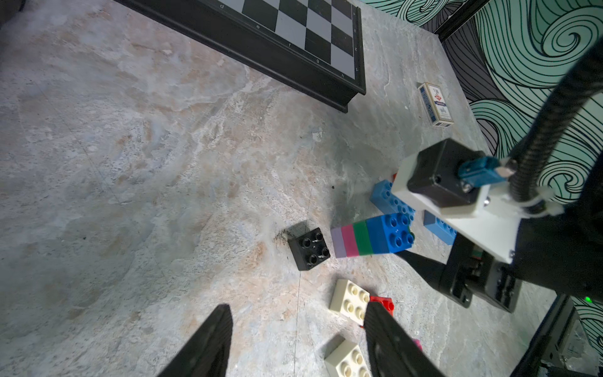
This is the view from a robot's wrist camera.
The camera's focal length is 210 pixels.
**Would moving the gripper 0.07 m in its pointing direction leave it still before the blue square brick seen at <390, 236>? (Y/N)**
Y

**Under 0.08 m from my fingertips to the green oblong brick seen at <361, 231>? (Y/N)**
N

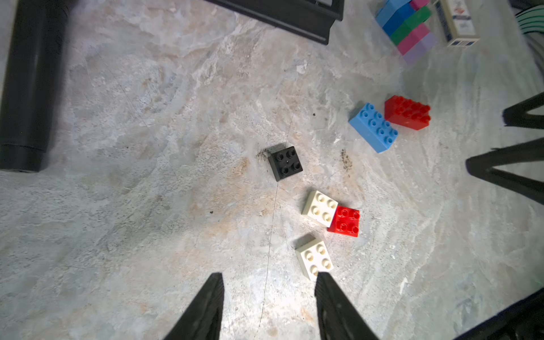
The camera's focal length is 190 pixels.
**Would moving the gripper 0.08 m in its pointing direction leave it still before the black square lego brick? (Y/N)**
Y

